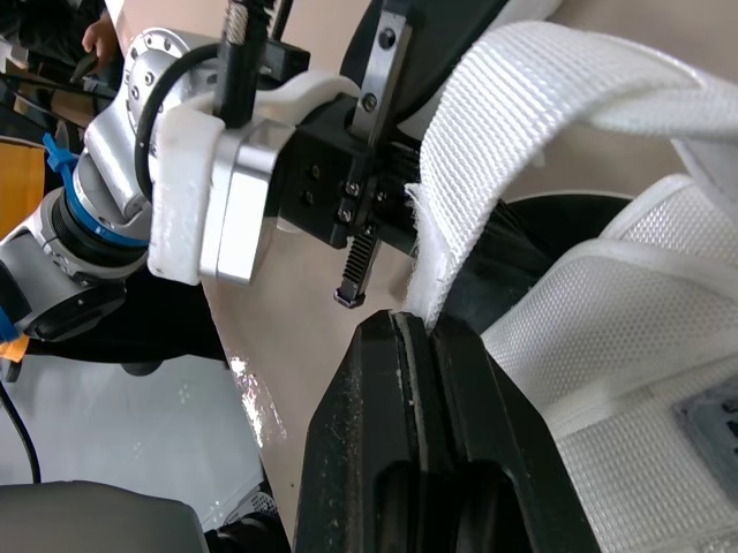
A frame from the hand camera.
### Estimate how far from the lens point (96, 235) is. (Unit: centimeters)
25.2 cm

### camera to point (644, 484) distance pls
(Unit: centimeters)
9.4 cm

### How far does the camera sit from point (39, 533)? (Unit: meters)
0.253 m

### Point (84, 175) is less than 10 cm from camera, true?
No

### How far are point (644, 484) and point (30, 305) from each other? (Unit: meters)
0.327 m

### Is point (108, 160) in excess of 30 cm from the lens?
No

